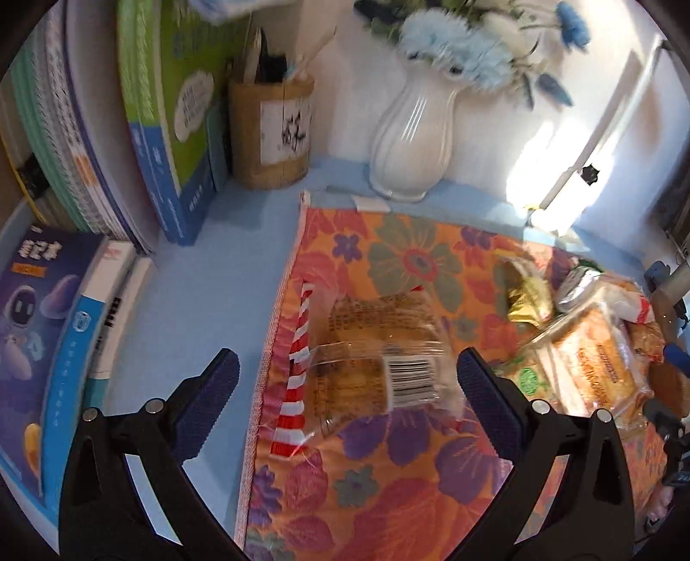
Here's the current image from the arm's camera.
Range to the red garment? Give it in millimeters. I can't tell, because I don't see any red garment.
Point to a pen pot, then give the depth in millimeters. column 272, row 134, 223 mm
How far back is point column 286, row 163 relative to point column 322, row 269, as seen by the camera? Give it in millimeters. 47 mm.
